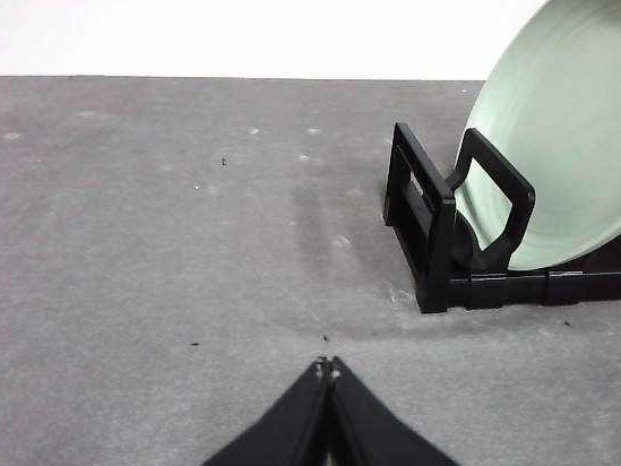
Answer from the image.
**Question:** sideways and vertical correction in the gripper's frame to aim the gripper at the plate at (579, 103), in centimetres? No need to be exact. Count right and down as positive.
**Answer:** [17, -6]

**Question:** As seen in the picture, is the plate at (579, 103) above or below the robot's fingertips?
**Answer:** above

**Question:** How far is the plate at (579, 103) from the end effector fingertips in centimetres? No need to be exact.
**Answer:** 30

